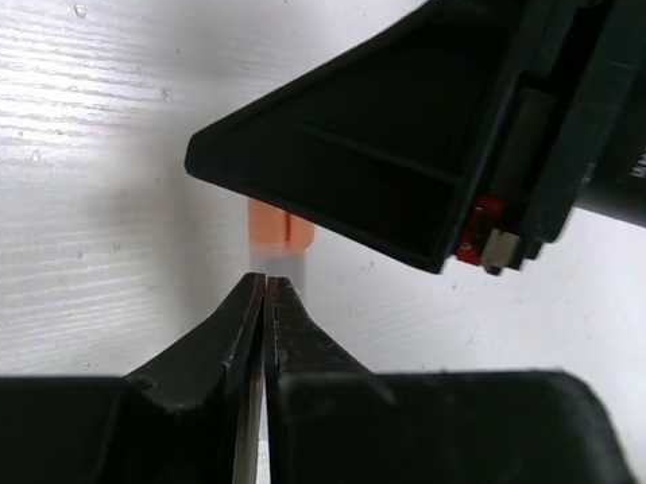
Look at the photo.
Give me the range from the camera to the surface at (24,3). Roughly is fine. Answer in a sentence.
The surface at (24,3) lies at roughly 17 cm from the camera.
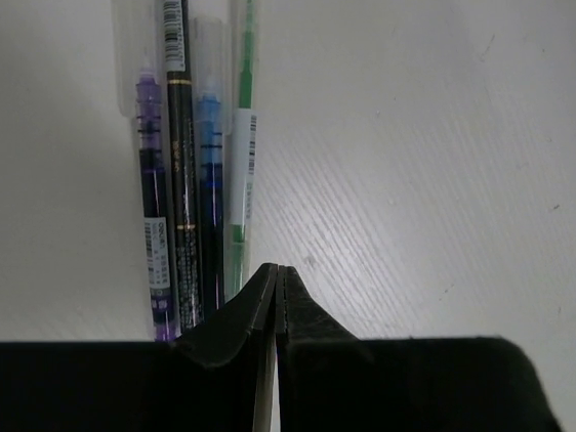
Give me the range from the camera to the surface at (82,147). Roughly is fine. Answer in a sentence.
The surface at (82,147) lies at roughly 16 cm from the camera.
